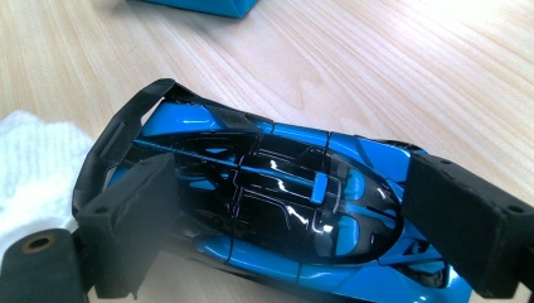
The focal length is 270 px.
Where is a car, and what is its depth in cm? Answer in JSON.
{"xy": [291, 188], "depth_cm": 9.4}
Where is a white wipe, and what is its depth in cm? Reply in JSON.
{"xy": [45, 148], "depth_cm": 14.4}
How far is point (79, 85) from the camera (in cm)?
17.4
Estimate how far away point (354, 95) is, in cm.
15.8
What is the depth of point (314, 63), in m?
0.172
